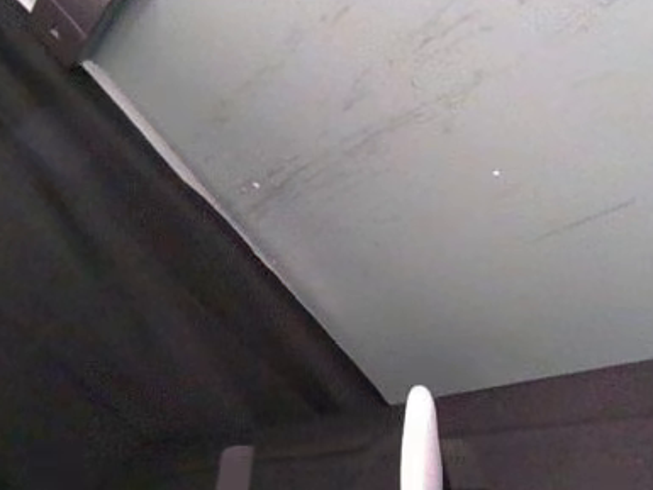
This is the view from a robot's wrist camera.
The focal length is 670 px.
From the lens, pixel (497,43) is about 64.7 cm away.
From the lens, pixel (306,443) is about 59.3 cm away.
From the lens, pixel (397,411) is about 52.9 cm away.
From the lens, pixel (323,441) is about 57.3 cm away.
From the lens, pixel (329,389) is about 104.3 cm away.
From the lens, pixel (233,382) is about 103.3 cm away.
